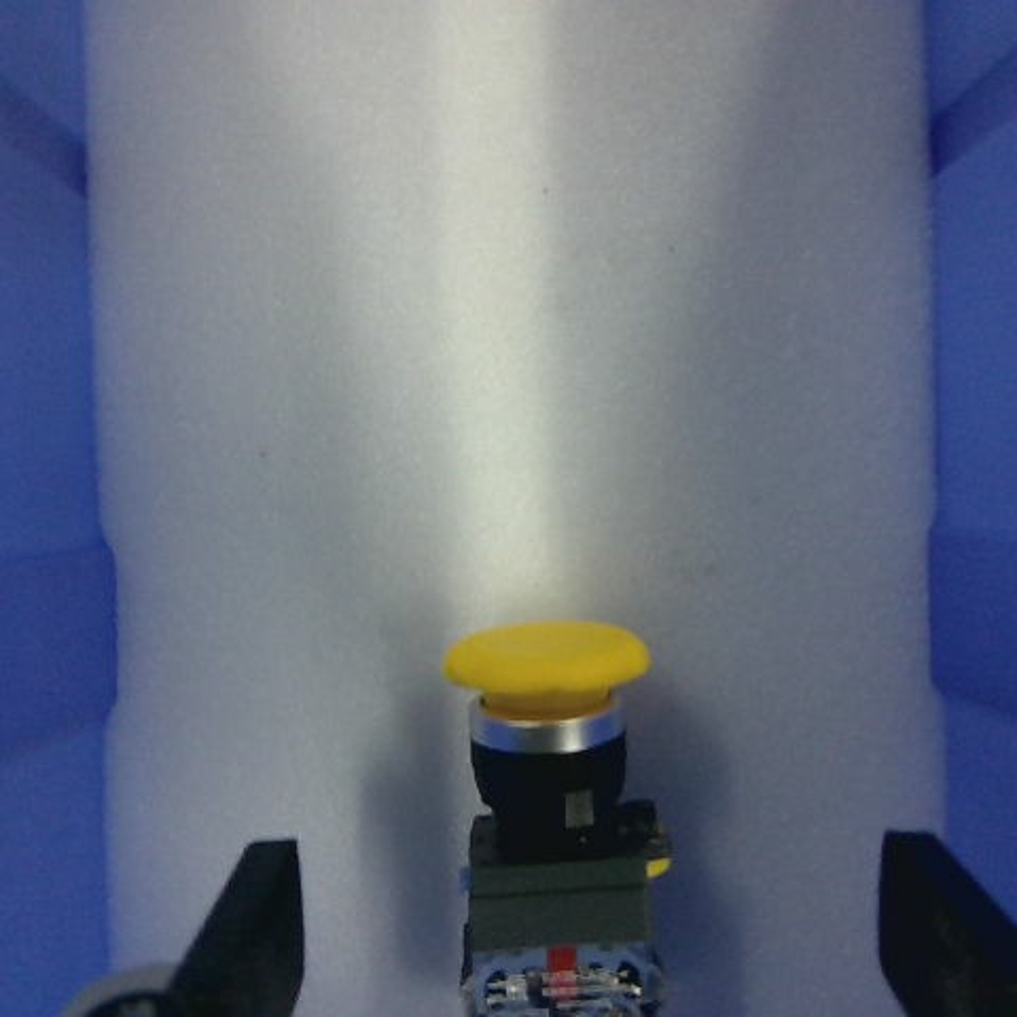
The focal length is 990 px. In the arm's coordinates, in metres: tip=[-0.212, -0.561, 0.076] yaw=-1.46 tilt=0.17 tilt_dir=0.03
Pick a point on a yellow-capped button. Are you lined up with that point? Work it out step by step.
Yellow-capped button: at (551, 797)
Going straight down, the gripper lands at: (579, 839)
Gap right in the image ≈ -0.005 m
Gap up in the image ≈ 0.008 m
Image right, in the arm's axes = (cos(yaw), sin(yaw)) = (cos(-1.46), sin(-1.46)) = (0.111, -0.994)
Image up, in the arm's axes = (-sin(yaw), cos(yaw)) = (0.994, 0.111)
Move = gap right × image right + gap up × image up = -0.005 × (0.111, -0.994) + 0.008 × (0.994, 0.111) = (0.007, 0.006) m
Target = tip + move = (-0.212, -0.561) + (0.007, 0.006) = (-0.205, -0.555) m
Length of the move = √(0.007² + 0.006²) = 0.009 m
Lined up (within 0.02 m)? 0.009 < 0.02, so yes
